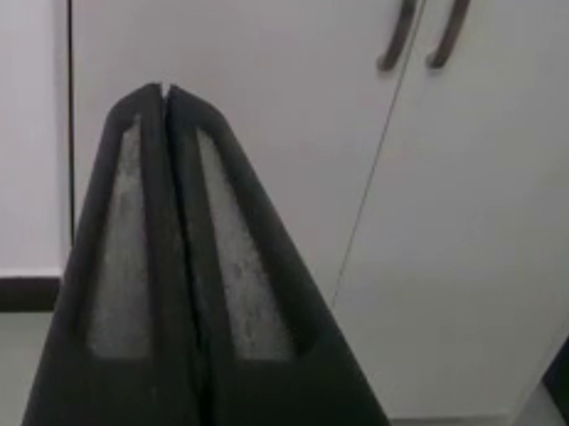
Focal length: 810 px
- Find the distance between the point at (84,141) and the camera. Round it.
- 0.59 m
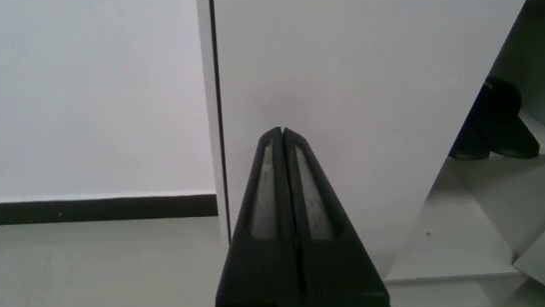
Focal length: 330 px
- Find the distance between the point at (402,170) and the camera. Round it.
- 0.37 m
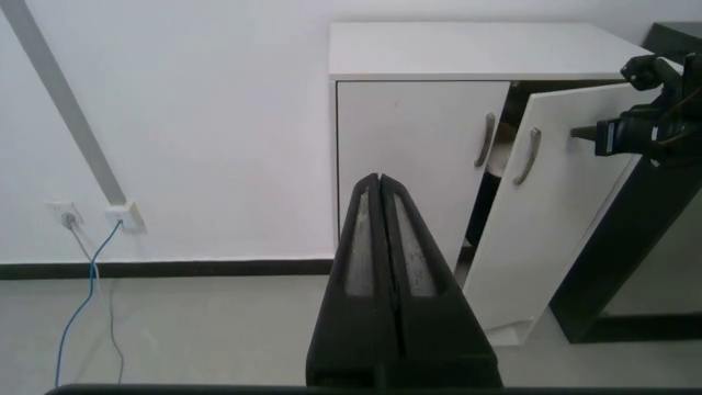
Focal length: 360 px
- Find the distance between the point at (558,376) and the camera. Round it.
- 0.98 m
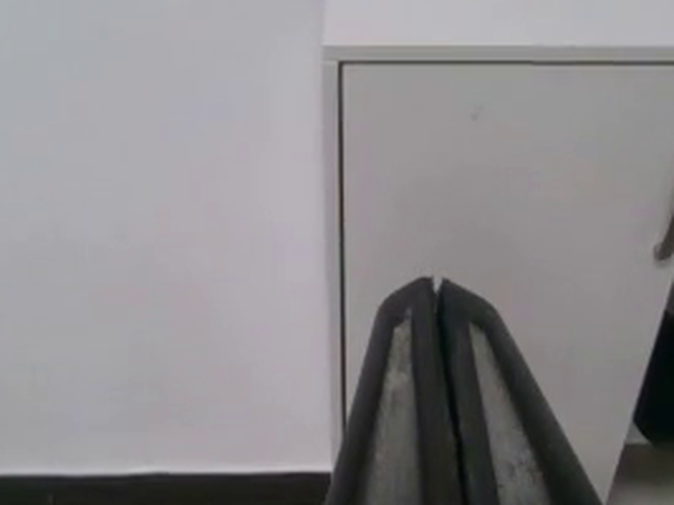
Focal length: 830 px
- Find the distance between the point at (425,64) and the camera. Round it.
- 0.51 m
